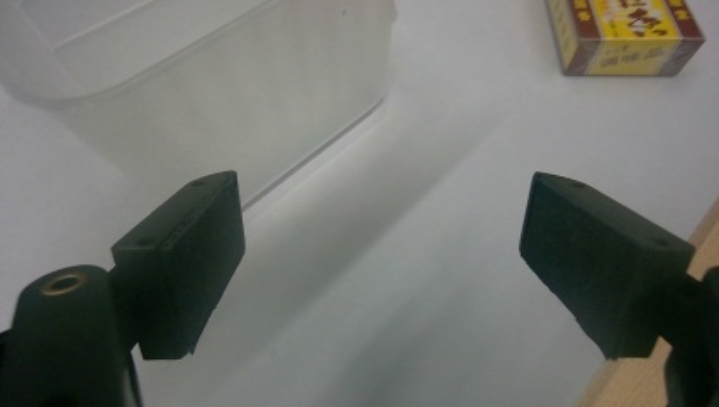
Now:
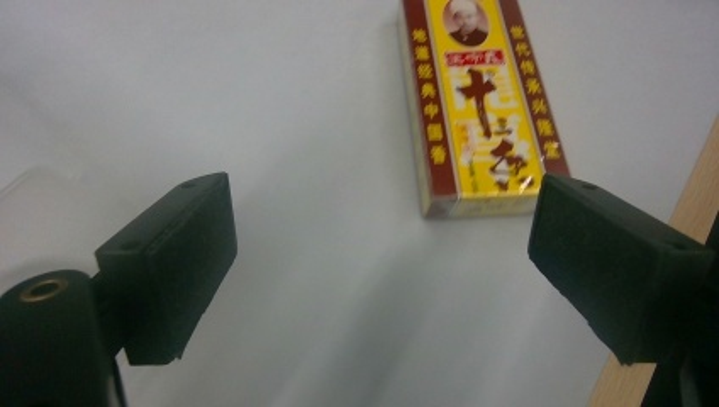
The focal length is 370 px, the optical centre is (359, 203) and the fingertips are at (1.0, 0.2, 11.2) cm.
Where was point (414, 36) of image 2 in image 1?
out of view
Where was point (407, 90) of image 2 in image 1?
out of view
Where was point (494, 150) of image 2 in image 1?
[631, 14]
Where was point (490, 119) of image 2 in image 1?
out of view
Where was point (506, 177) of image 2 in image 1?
[642, 29]
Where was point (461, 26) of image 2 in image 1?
out of view
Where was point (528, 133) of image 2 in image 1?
[660, 4]
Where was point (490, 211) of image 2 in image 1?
[625, 65]
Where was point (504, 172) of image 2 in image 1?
[640, 26]
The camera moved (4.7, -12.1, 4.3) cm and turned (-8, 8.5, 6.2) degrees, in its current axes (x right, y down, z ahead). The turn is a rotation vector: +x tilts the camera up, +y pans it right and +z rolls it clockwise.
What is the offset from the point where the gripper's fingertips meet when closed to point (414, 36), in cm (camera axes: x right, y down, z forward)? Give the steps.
Match in image 1: out of view, so can't triangulate
Depth by eye: about 17.7 cm
Right of the camera = (x - centre x) * depth / focal length = (414 - 359) * 17.7 / 370 = 2.6 cm
Down from the camera = (y - centre y) * depth / focal length = (36 - 203) * 17.7 / 370 = -8.0 cm
From the fingertips = (right, down, depth) - fingertips = (2.6, -8.0, 17.7) - (1.0, 0.2, 11.2) = (1.6, -8.2, 6.5) cm
Is that point where the fingertips would close? no
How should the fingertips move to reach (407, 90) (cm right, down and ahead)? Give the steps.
Match in image 1: out of view, so can't triangulate
Depth by eye: about 18.6 cm
Right of the camera = (x - centre x) * depth / focal length = (407 - 359) * 18.6 / 370 = 2.4 cm
Down from the camera = (y - centre y) * depth / focal length = (90 - 203) * 18.6 / 370 = -5.7 cm
From the fingertips = (right, down, depth) - fingertips = (2.4, -5.7, 18.6) - (1.0, 0.2, 11.2) = (1.4, -5.9, 7.4) cm
Is that point where the fingertips would close? no
